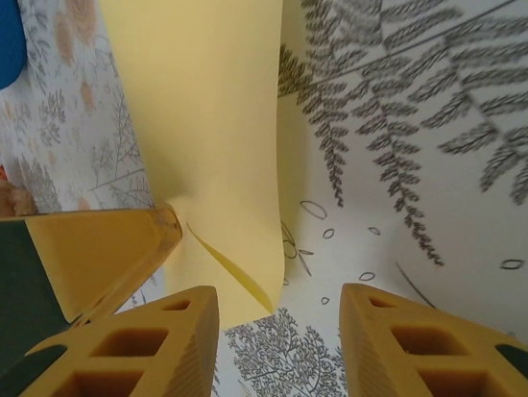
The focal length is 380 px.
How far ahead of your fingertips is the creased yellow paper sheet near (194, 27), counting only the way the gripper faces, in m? 0.060 m
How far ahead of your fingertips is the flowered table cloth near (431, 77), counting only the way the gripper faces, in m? 0.007 m
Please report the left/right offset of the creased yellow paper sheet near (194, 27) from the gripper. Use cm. left by 2.7 cm
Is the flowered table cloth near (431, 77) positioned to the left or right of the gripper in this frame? right
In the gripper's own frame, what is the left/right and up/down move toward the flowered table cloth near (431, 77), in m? right by 0.030 m and up by 0.054 m
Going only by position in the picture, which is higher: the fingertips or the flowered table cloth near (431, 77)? the flowered table cloth near (431, 77)
